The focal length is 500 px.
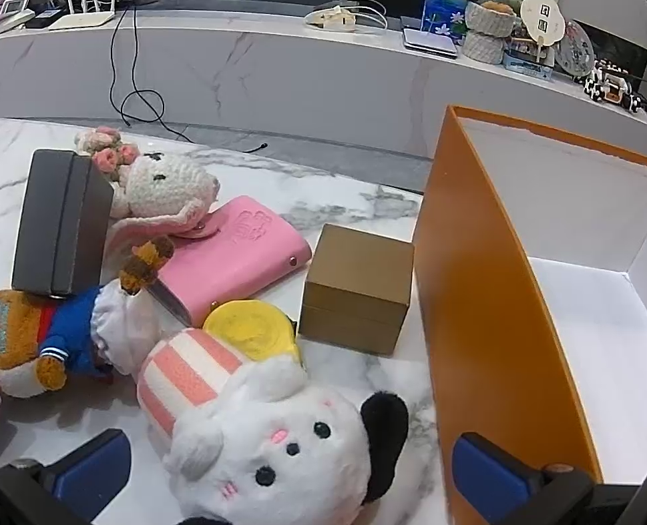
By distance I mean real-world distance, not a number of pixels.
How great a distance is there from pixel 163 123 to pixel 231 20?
13.83 inches

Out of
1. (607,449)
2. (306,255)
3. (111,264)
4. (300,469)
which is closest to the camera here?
(300,469)

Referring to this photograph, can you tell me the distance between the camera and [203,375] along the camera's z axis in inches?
7.50

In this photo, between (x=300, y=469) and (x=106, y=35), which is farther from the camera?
(x=106, y=35)

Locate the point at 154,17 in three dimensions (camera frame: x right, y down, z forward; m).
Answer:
(-0.469, -0.719, 1.258)

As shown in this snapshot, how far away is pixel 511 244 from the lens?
195 mm

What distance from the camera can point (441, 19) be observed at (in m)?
1.299

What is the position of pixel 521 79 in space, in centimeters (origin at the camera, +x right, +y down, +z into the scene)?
(52.0, -49.0, 118.0)

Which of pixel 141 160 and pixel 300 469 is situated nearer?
pixel 300 469

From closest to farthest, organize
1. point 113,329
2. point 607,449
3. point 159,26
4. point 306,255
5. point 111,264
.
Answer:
point 113,329
point 607,449
point 111,264
point 306,255
point 159,26

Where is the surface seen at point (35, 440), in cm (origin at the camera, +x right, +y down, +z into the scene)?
(-14.6, 8.8, 21.2)

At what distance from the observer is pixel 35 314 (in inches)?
8.60

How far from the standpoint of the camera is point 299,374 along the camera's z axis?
0.186 metres

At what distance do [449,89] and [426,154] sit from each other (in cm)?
19.7

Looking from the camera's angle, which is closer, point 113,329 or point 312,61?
point 113,329

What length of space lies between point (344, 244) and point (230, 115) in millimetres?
1138

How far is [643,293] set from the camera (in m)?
0.355

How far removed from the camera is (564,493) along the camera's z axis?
2.96 inches

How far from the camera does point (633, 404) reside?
277 mm

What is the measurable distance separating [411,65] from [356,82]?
148mm

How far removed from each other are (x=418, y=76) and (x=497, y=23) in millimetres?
274

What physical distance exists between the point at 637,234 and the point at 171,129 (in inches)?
48.62

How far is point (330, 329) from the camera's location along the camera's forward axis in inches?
10.88
